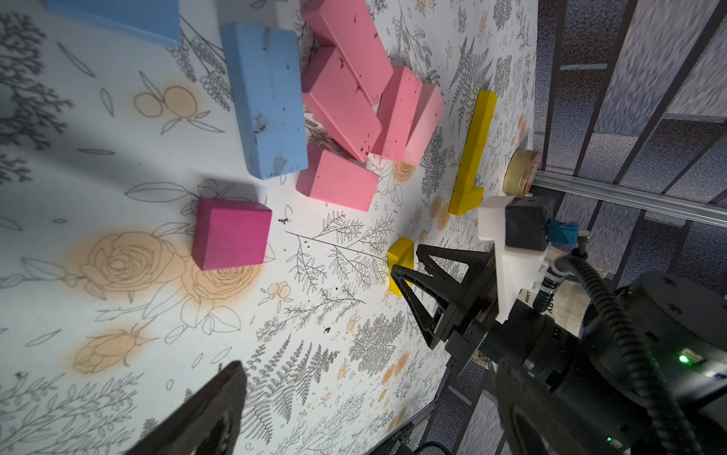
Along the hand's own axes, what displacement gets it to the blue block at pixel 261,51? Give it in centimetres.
4.5 left, 10.1 up and 6.5 forward
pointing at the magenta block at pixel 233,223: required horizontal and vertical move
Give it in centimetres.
6.4 left and 3.4 up
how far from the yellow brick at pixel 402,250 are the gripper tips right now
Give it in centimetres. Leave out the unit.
18.5
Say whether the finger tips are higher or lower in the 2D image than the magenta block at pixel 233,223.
lower
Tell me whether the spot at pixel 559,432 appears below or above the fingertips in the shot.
below
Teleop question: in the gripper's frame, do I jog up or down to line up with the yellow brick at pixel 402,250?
down
